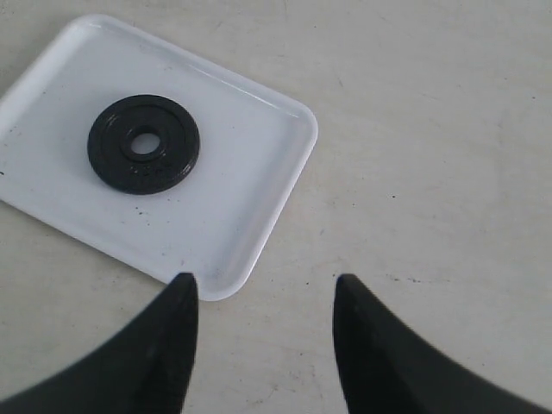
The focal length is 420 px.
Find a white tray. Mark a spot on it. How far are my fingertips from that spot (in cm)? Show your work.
Where the fingertips would meet: at (273, 302), depth ≈ 12.0 cm
White tray: at (205, 228), depth ≈ 34.7 cm
Ahead = object depth − fingertip depth = 34.7 − 12.0 = 22.7 cm
Right of the fingertips ≈ -5.6 cm
Down from the fingertips ≈ 0.0 cm
Straight-line distance = √(ahead² + right² + down²) = √(22.7² + (-5.6)² + 0.0²) = 23.4 cm
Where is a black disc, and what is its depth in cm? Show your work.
Position in the image: (133, 172)
Edge pixels: (88, 144), (199, 144)
Apparent span = 199 − 88 = 111 px
Real span ≈ 9.0 cm
Depth = focal length × real span / apparent span = 420 × 9.0 / 111 = 34.1 cm
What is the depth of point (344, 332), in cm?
10.4
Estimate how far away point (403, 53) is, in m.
0.43
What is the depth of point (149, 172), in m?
0.35
